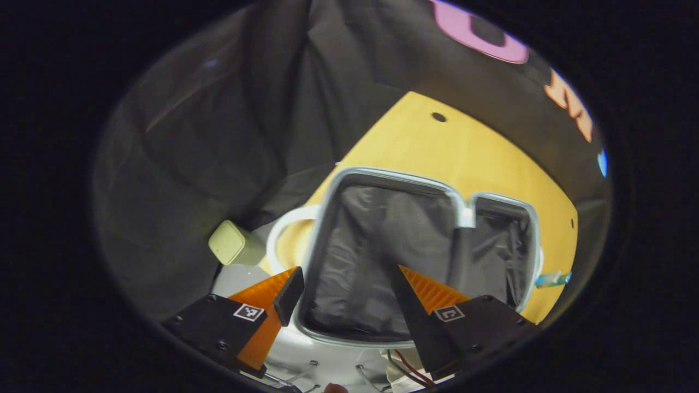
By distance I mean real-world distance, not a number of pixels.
- Determine the distance from the spot at x=330, y=147 to the spot at x=338, y=251.
- 76.6 cm
- How far into the scene is the spot at x=304, y=105, counting from the camera?
- 61.7 cm
- I'd like the distance from the camera to the spot at x=338, y=251.
- 23.4 cm
- Compare the depth of the pale green box near x=232, y=245 and the suitcase near x=382, y=256; which is closer to the camera?
- the suitcase
- The spot at x=330, y=147 is how far from the camera?
- 88.3 cm
- How much distance separates the camera from the spot at x=486, y=249?
- 26.2 cm
- Please compute the straight-line distance between the pale green box near x=232, y=245 and the suitcase near x=382, y=256.
- 73.2 cm
- Give me the range from the camera to the spot at x=366, y=196.
- 27.7 cm
